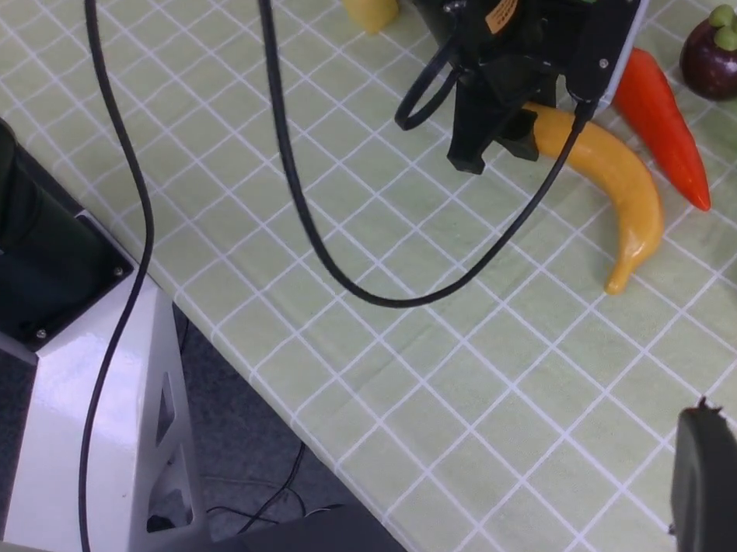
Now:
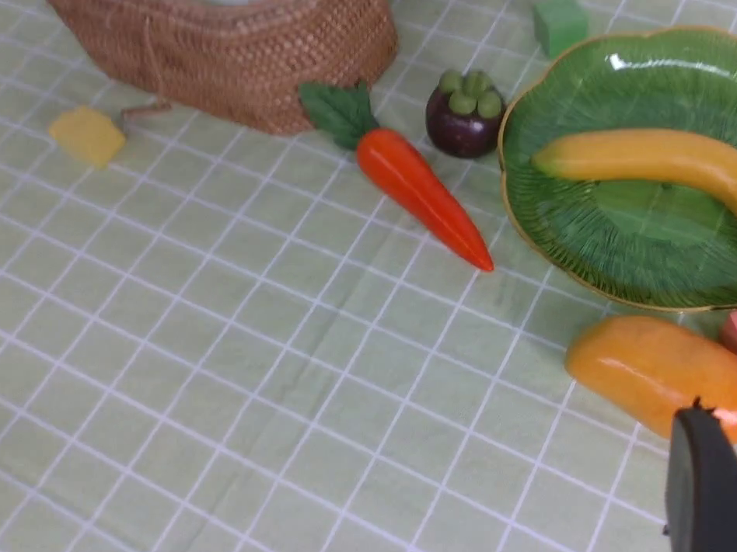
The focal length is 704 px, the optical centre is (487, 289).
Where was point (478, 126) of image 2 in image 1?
[734, 67]
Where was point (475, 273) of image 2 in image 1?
[688, 209]
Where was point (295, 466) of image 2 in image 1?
[479, 335]
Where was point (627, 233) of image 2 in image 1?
out of view
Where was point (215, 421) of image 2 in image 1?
[422, 278]
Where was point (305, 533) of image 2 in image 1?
[475, 392]
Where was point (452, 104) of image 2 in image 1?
[717, 38]
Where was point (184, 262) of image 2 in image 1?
[427, 136]
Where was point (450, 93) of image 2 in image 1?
[718, 27]
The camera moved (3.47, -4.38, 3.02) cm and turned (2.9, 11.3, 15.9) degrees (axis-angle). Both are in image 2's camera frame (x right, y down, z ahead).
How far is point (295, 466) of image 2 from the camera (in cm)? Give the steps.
In image 1: (479, 335)
Lens distortion: small
Corrected for the turn = (479, 335) rotated by (-2.9, -11.3, -15.9) degrees = (358, 392)
Parallax in y = 392 - 466 = -74 px
Pixels from centre = 392 - 289 = 103 px
Depth = (focal length · move down - pixels from centre · move ahead) / parallax = (704 · (-4.38) - 103 · 3.02) / (-74) = (-3083.52 - 311.06) / (-74) = -3394.58 / (-74) = 45.9 cm
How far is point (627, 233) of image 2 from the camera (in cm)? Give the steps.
In image 1: out of view, so can't triangulate
Depth ≈ 51.5 cm
